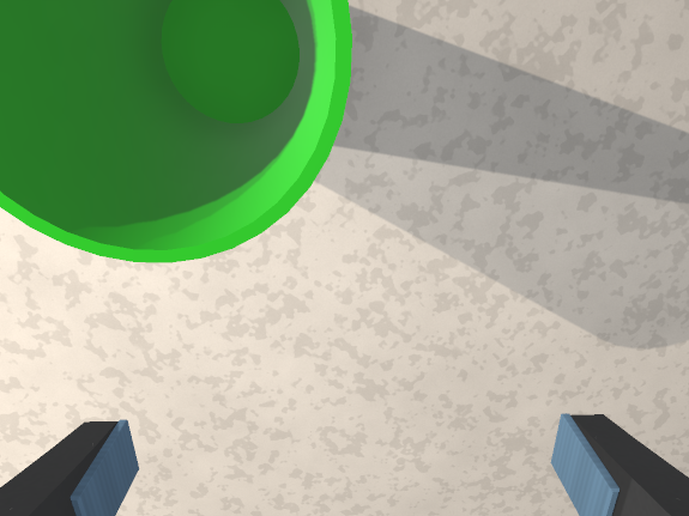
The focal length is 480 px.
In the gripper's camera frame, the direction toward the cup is up.
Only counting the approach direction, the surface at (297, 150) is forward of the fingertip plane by 1.8 inches.
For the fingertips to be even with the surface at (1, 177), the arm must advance 1.2 inches.
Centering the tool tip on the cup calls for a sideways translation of 2.5 inches to the left.
